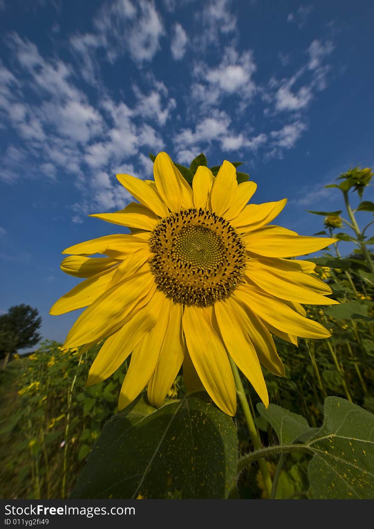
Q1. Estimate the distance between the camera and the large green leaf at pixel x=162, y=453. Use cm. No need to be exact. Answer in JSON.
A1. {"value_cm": 23}

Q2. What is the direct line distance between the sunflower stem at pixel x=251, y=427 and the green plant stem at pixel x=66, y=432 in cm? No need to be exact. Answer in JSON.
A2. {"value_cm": 57}

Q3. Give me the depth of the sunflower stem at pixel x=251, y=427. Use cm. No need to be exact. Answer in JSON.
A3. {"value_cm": 28}

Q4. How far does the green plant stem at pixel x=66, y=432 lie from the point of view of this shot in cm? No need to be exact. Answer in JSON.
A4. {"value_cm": 68}

